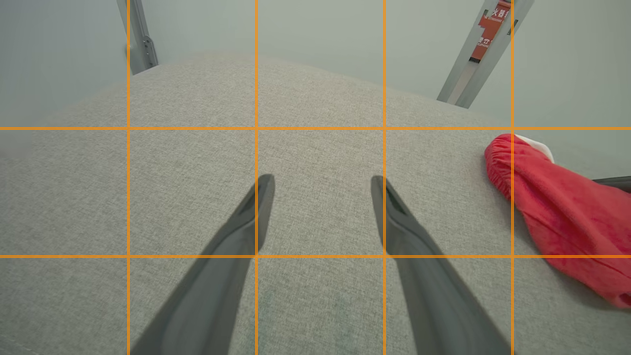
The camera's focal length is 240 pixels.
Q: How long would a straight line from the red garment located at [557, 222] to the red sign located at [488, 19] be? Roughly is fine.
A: 24 inches
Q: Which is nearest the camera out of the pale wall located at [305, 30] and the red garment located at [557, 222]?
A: the red garment
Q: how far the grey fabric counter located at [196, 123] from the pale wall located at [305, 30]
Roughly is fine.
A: 22 inches
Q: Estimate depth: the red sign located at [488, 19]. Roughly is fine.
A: 22 inches
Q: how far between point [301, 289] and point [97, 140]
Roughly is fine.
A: 9 inches
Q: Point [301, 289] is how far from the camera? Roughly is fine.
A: 6 inches
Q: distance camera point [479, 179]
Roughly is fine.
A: 10 inches
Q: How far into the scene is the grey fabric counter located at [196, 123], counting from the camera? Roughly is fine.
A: 10 inches
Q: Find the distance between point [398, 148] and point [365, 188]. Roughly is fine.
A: 3 inches
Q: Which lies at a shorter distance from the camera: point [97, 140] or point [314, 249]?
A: point [314, 249]
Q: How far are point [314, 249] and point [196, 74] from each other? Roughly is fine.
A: 13 inches
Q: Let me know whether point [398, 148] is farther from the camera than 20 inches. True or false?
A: false
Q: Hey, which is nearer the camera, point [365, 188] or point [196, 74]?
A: point [365, 188]
